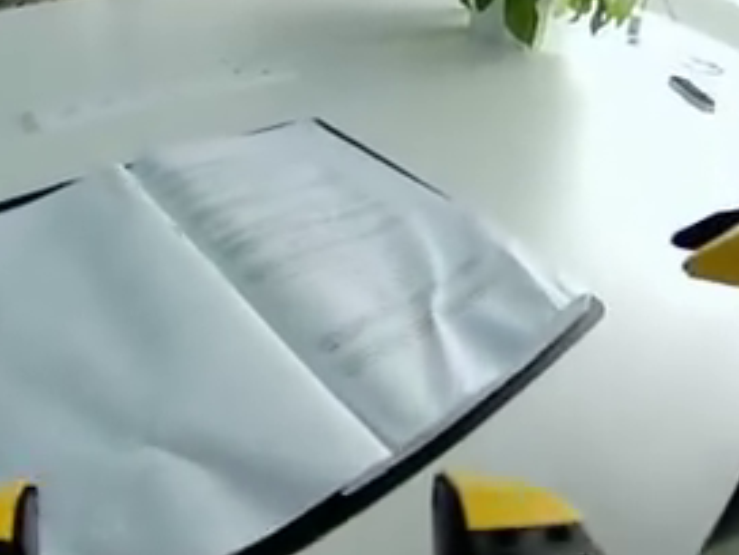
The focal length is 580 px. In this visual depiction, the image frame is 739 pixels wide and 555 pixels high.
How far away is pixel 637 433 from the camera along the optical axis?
0.29 meters

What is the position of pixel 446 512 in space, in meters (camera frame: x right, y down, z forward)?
(0.017, 0.045, 0.104)

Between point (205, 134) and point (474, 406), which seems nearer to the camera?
point (474, 406)

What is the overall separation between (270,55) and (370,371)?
20.53 inches

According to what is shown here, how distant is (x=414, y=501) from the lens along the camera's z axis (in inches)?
9.52

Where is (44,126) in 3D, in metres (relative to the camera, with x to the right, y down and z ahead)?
(-0.301, -0.141, 0.461)

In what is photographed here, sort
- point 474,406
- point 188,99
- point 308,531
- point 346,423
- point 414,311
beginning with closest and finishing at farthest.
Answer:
point 308,531, point 346,423, point 474,406, point 414,311, point 188,99

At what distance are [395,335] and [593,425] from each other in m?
0.12

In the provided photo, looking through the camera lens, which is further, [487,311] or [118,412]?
[487,311]

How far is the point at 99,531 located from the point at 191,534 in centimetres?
3.8

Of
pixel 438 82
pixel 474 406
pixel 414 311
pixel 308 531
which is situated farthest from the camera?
pixel 438 82

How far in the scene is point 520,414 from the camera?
0.948 ft

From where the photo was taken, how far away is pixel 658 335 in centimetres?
35.3

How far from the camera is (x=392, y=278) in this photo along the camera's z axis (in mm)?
342

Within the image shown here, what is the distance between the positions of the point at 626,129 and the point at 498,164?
261 millimetres

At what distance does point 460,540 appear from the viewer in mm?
90

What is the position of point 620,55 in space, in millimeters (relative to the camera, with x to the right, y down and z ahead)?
(511, -404, 981)

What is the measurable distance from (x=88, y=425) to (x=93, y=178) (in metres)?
0.22

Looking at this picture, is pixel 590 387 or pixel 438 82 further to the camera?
pixel 438 82

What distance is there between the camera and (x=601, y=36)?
1.10m

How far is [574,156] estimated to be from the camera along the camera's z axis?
1.821 feet

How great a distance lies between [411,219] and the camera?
15.66 inches

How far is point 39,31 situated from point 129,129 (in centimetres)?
44.0
